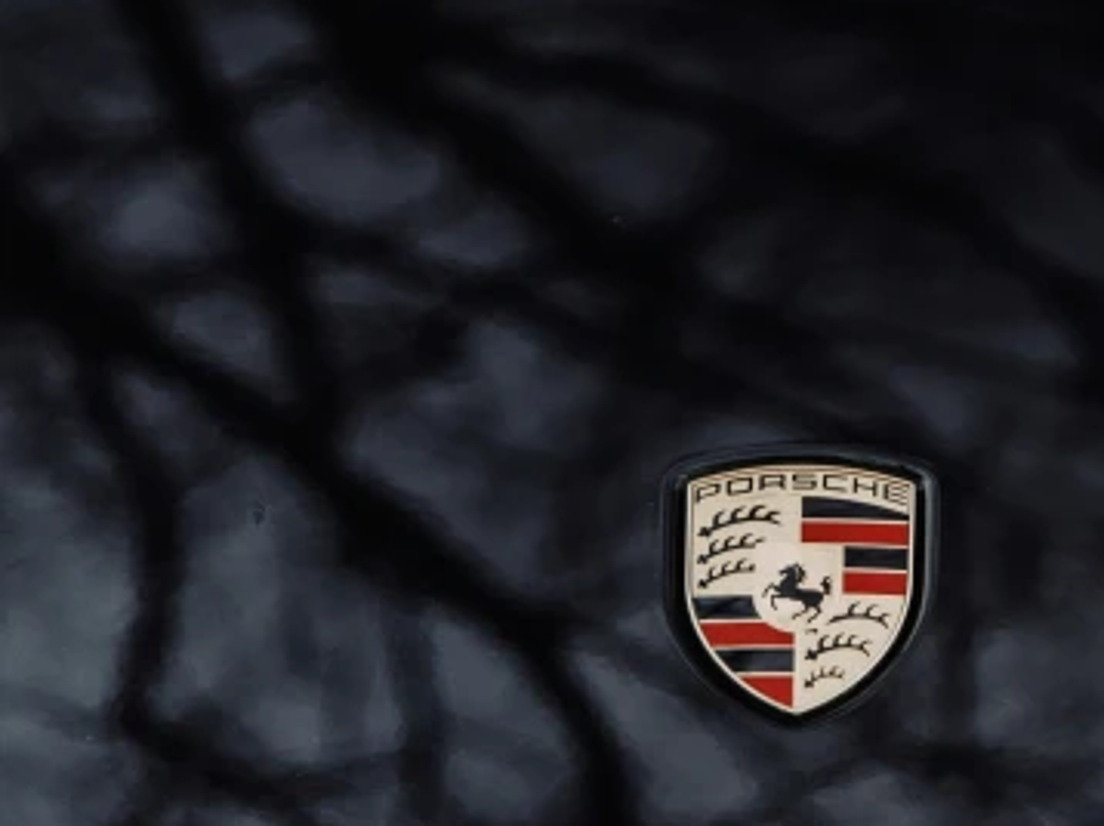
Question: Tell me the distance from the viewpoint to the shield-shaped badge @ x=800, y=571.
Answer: approx. 906 millimetres

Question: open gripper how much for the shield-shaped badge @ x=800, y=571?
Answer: approx. 55 millimetres

